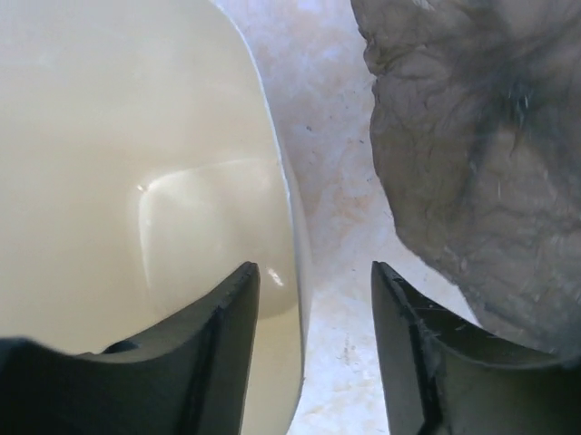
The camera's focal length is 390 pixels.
Robot, how far forward along the tool axis is the cream trash bin at (x=152, y=177) from your fingertips? -> 190 millimeters
What left-right shift would put the TCP in line with the cream trash bin at (x=152, y=177)? -> left by 157 millimeters
